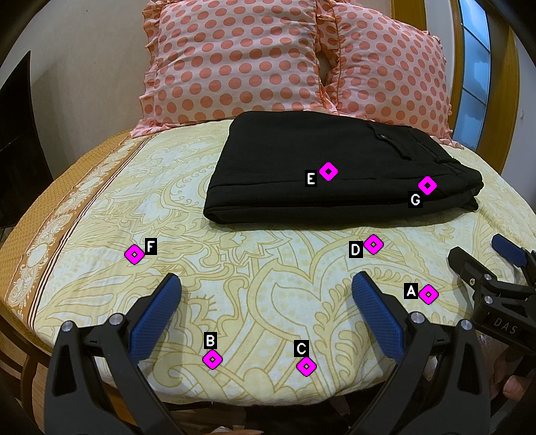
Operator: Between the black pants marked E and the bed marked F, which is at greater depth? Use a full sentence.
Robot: Given the black pants marked E and the bed marked F, the farther one from the lens is the black pants.
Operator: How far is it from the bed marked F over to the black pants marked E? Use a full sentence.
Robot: The bed marked F and the black pants marked E sit about 17.8 centimeters from each other.
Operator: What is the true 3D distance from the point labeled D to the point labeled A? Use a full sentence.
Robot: The straight-line distance between the point labeled D and the point labeled A is 5.8 centimeters.
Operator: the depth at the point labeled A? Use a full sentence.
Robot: The range from the camera to the point labeled A is 10.2 centimeters.
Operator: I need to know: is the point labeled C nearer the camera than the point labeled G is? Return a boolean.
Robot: true
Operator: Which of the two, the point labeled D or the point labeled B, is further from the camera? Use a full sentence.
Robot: Of the two, the point labeled D and the point labeled B, the farther is the point labeled D.
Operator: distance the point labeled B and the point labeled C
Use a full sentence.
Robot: In the real scene, the point labeled B and the point labeled C are separated by 4.6 centimeters, point to point.
